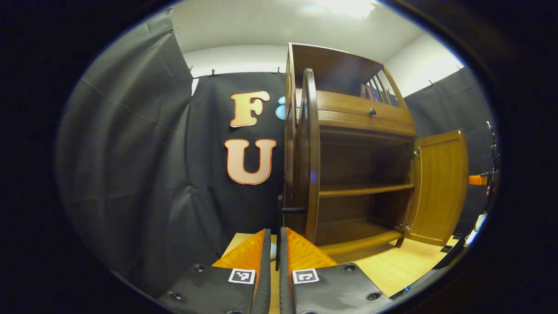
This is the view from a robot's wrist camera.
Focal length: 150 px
The spot at <290, 51> appears at a camera distance of 535 millimetres.
Between the spot at <378, 90> and the spot at <218, 66>, the distance is 1261 millimetres.
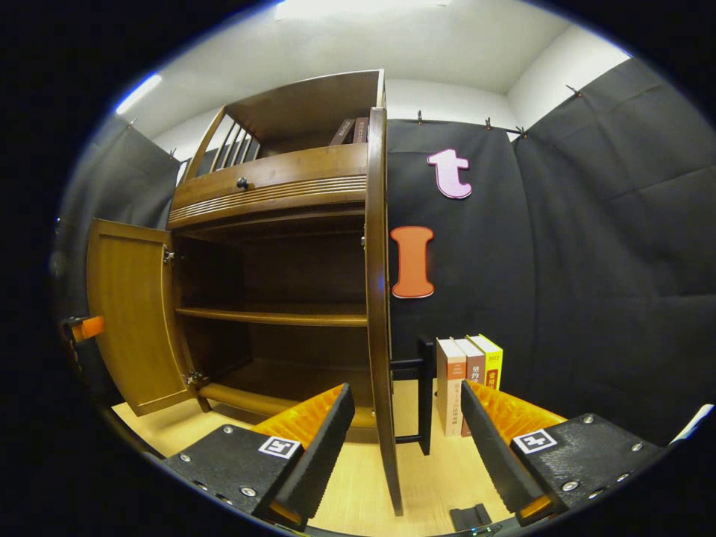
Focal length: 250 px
The spot at <375, 198> appears at a camera distance of 141 millimetres.
Between the spot at <220, 324> and the spot at <435, 318>, the distance is 853 millimetres.
